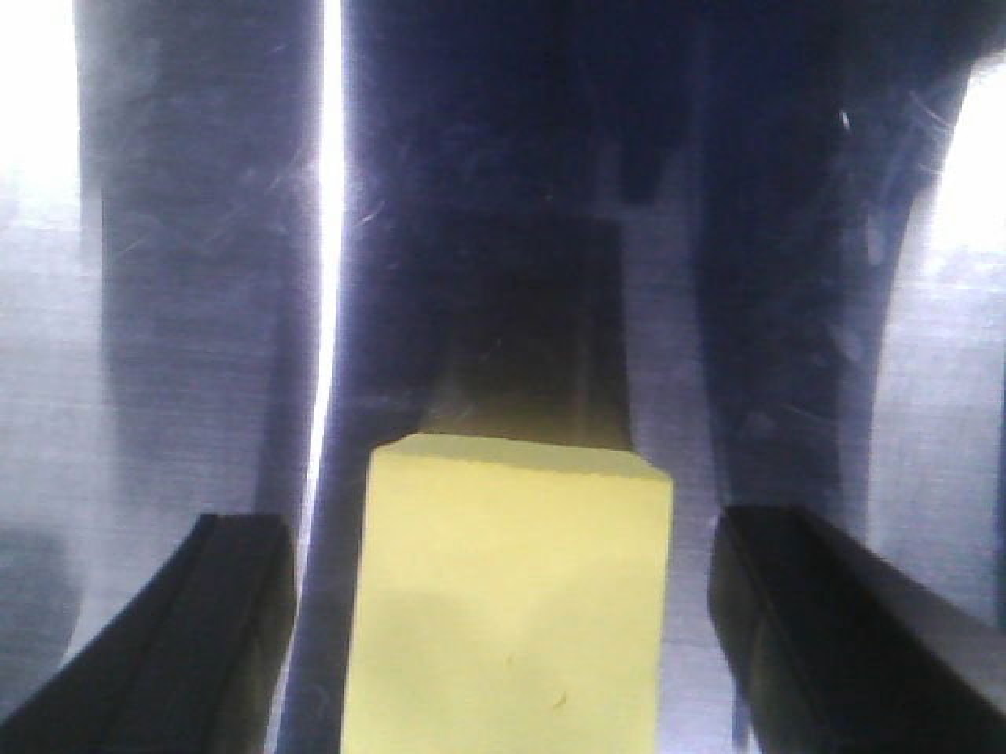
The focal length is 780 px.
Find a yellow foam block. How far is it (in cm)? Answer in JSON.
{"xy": [511, 585], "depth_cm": 13.4}
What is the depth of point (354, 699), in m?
0.133
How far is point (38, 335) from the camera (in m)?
0.210
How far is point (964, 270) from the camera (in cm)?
19.8
